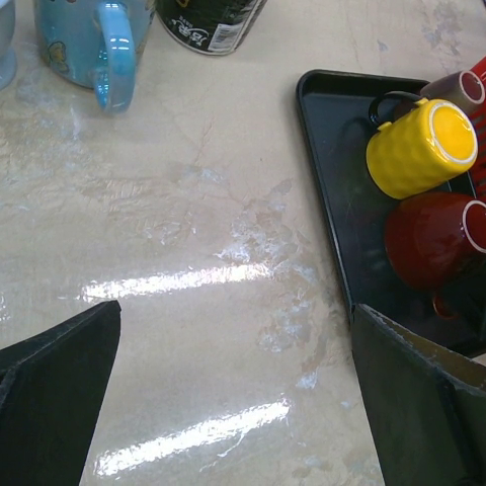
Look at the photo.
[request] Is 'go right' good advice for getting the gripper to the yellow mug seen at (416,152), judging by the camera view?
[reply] yes
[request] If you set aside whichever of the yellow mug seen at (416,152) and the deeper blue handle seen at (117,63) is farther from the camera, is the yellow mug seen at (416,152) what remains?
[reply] no
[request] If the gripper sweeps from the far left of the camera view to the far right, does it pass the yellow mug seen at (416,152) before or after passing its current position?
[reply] after
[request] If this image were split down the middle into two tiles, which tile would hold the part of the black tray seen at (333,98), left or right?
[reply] right
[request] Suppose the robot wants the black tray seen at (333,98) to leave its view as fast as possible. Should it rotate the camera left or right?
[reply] left
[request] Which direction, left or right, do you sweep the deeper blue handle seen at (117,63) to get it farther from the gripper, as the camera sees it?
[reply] left
